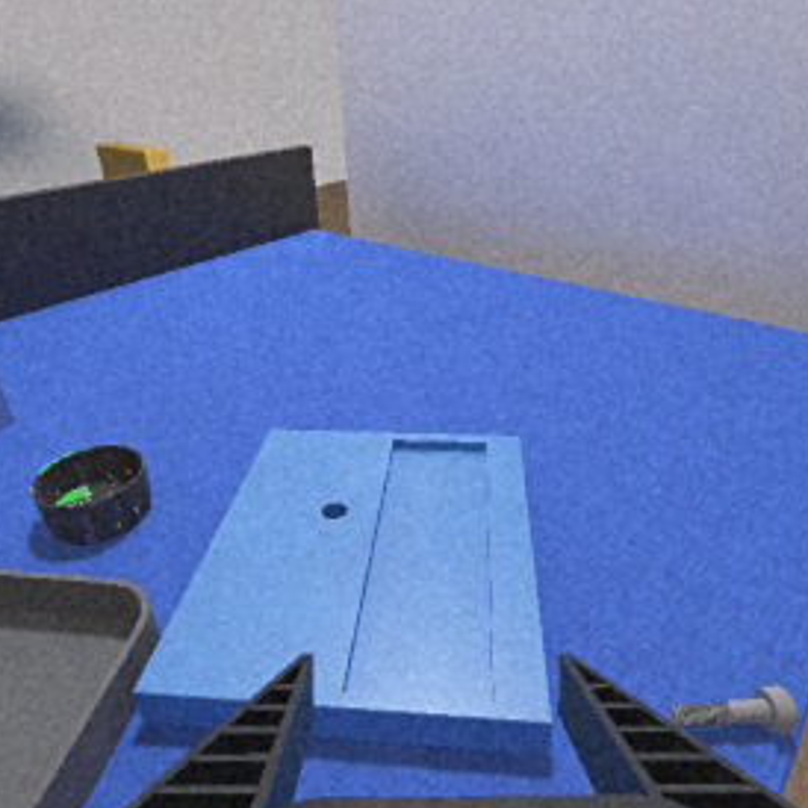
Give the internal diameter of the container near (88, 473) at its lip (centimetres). 5.4
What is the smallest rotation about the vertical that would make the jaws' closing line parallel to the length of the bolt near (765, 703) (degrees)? 3
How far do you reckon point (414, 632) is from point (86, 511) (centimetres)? 17.9
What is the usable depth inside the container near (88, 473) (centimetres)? 2.2
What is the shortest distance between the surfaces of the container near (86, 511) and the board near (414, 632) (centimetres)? 5.3
